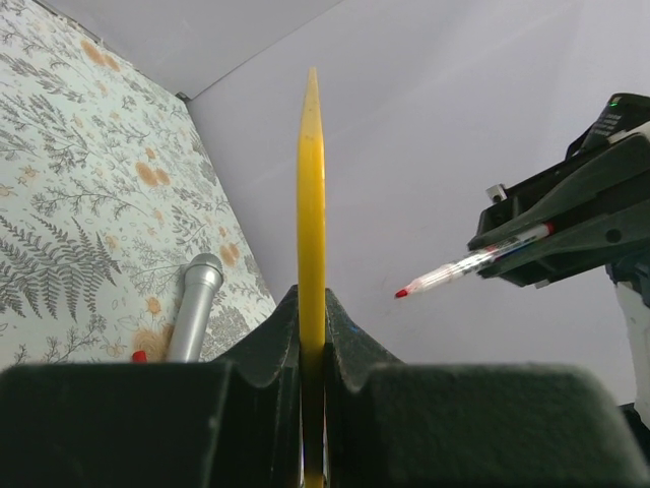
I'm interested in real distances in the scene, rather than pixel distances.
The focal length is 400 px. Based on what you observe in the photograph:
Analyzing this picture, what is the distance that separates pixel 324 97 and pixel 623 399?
0.754 m

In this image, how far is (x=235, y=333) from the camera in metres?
0.564

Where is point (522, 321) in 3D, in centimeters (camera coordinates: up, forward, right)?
(-13.0, 69.5, 36.1)

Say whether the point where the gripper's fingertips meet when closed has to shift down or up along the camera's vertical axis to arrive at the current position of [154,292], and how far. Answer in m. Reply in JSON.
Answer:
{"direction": "down", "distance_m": 0.032}

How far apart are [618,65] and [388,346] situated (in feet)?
2.056

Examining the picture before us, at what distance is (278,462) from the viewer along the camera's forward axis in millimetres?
61

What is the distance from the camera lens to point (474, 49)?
2.389 ft

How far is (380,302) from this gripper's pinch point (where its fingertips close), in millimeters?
627

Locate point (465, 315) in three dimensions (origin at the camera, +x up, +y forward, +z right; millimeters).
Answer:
(-123, 720, 269)

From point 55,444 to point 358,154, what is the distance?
30.74 inches

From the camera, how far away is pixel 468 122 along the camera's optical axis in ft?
2.388

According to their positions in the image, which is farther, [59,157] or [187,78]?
[187,78]

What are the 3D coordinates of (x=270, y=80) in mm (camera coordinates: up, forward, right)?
(349, 830, -97)

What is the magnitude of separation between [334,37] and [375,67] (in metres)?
0.110

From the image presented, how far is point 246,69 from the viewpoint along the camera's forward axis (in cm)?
84.5

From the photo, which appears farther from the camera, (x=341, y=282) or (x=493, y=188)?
(x=341, y=282)

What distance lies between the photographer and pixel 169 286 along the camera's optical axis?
0.475 m

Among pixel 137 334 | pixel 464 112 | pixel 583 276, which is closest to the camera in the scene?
pixel 137 334

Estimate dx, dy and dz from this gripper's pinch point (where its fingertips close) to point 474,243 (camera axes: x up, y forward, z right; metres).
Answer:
(0.020, 0.072, 0.089)

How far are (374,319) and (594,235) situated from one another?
1.822 ft

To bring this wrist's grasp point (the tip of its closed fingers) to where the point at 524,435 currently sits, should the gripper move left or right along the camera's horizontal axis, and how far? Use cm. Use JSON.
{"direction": "right", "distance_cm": 1.7}

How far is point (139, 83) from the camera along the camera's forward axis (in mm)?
669

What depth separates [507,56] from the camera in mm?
713

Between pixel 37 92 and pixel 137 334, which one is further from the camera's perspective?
pixel 37 92

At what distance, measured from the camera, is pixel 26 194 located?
1.137ft

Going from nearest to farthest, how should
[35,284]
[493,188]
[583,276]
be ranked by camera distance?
1. [493,188]
2. [35,284]
3. [583,276]

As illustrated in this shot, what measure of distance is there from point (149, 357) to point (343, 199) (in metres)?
0.492
